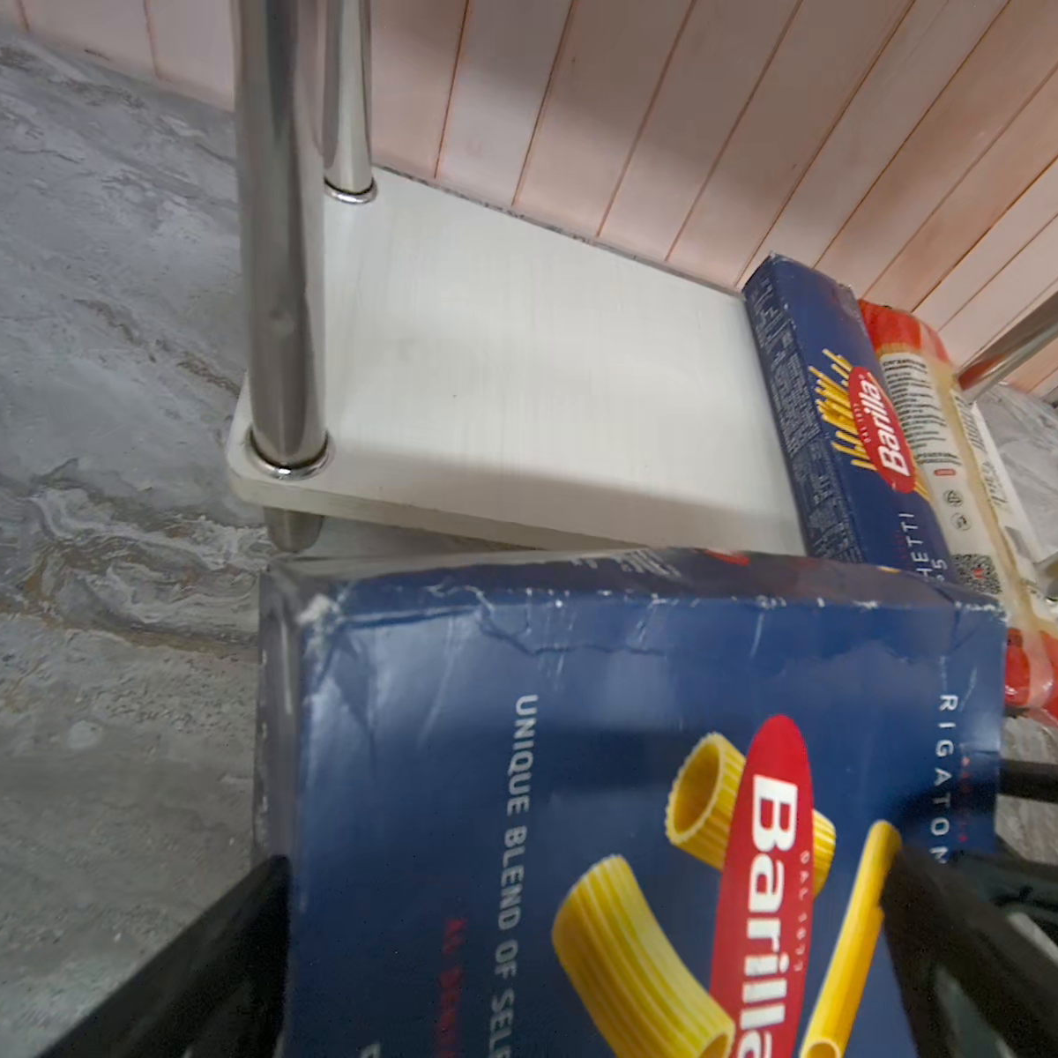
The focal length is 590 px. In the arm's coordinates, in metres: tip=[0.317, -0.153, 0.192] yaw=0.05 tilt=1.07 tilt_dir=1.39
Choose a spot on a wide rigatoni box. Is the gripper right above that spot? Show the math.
Wide rigatoni box: at (589, 686)
Spot straight below the gripper: (567, 893)
Error right in the image ≈ -0.003 m
Error up in the image ≈ 0.028 m
Image right, in the arm's axes = (cos(yaw), sin(yaw)) = (cos(0.05), sin(0.05)) = (0.999, 0.050)
Image up, in the arm's axes = (-sin(yaw), cos(yaw)) = (-0.050, 0.999)
Move = error right * image right + error up * image up = -0.003 * (0.999, 0.050) + 0.028 * (-0.050, 0.999) = (-0.004, 0.028) m
New position = tip + move = (0.317, -0.153) + (-0.004, 0.028) = (0.313, -0.125) m
Length of the move = sqrt((-0.004)^2 + 0.028^2) = 0.028 m
Lined up (within 0.02 m)? 0.028 >= 0.02, so no
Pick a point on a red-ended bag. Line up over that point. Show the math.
Red-ended bag: at (955, 477)
Spot straight below the gripper: (567, 893)
Error right in the image ≈ 0.276 m
Error up in the image ≈ 0.217 m
Image right, in the arm's axes = (cos(yaw), sin(yaw)) = (cos(0.05), sin(0.05)) = (0.999, 0.050)
Image up, in the arm's axes = (-sin(yaw), cos(yaw)) = (-0.050, 0.999)
Move = error right * image right + error up * image up = 0.276 * (0.999, 0.050) + 0.217 * (-0.050, 0.999) = (0.265, 0.231) m
New position = tip + move = (0.317, -0.153) + (0.265, 0.231) = (0.582, 0.078) m
Length of the move = sqrt(0.265^2 + 0.231^2) = 0.352 m
Already lined up (within 0.02 m)? 0.352 >= 0.02, so no
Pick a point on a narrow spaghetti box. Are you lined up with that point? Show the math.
Narrow spaghetti box: at (827, 430)
Spot straight below the gripper: (567, 893)
Error right in the image ≈ 0.173 m
Error up in the image ≈ 0.214 m
Image right, in the arm's axes = (cos(yaw), sin(yaw)) = (cos(0.05), sin(0.05)) = (0.999, 0.050)
Image up, in the arm's axes = (-sin(yaw), cos(yaw)) = (-0.050, 0.999)
Move = error right * image right + error up * image up = 0.173 * (0.999, 0.050) + 0.214 * (-0.050, 0.999) = (0.162, 0.222) m
New position = tip + move = (0.317, -0.153) + (0.162, 0.222) = (0.479, 0.069) m
Length of the move = sqrt(0.162^2 + 0.222^2) = 0.275 m
Lined up (within 0.02 m)? 0.275 >= 0.02, so no
